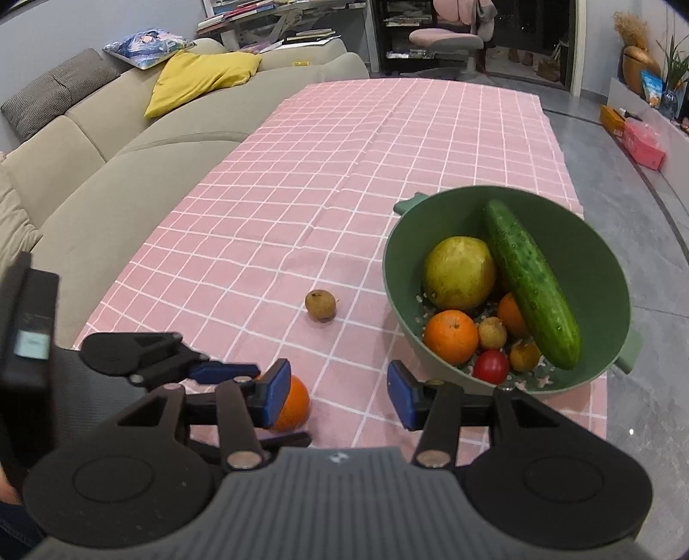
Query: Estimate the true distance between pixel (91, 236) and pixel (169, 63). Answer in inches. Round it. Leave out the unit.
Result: 42
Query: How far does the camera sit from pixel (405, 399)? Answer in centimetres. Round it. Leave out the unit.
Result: 11
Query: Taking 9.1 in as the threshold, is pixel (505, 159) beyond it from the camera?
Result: Yes.
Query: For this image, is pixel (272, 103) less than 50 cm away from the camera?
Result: No.
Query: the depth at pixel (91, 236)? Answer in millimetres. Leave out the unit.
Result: 505
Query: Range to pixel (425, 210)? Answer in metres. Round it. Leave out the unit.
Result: 0.26
